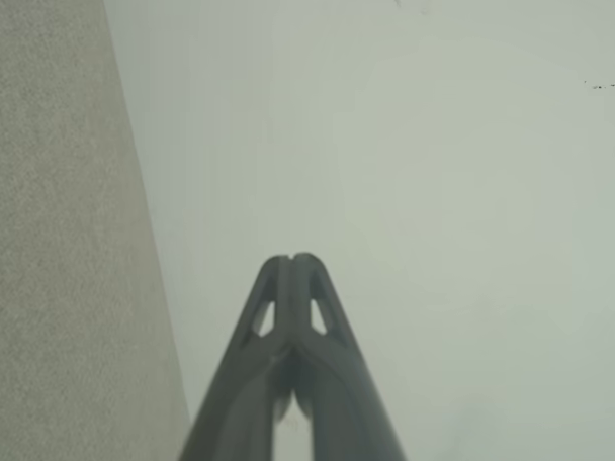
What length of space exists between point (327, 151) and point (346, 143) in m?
0.03

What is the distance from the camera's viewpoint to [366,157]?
63.7 centimetres

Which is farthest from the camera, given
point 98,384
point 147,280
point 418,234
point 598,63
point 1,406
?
point 418,234

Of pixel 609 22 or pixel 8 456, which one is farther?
pixel 609 22

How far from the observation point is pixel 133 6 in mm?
535

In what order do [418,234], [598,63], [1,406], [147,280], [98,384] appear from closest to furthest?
[1,406], [98,384], [147,280], [598,63], [418,234]

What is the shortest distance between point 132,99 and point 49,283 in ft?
1.26

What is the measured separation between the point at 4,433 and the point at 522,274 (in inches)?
26.04

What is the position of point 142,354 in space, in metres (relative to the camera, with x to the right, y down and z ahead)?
(-0.136, 0.101, 0.408)

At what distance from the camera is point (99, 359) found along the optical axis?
0.33m

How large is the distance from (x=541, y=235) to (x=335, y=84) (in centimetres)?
34.9

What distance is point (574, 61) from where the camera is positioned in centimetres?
55.4

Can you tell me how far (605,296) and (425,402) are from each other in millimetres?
334

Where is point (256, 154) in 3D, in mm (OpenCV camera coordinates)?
(-66, -99, 634)

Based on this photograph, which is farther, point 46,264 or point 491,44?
point 491,44

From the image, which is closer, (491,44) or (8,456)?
(8,456)

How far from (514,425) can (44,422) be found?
0.83 metres

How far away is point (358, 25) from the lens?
1.806ft

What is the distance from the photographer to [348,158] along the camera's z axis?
0.64m

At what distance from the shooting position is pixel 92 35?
33.7 cm

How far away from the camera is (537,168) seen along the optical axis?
0.63 metres

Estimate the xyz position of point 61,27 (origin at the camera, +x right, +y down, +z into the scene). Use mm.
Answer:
(-144, -119, 288)

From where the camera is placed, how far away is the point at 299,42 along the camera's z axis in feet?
1.84
